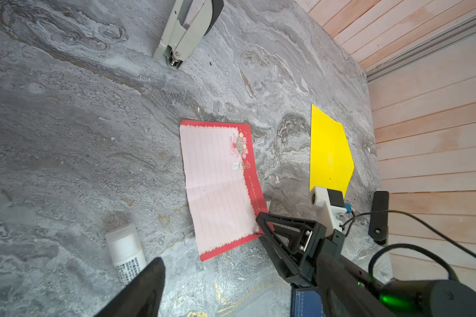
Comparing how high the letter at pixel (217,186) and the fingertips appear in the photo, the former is higher.
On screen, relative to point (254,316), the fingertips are higher.
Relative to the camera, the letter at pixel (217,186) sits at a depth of 26cm.
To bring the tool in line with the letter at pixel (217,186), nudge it left.
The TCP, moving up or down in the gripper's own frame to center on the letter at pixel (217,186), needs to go 6cm down.
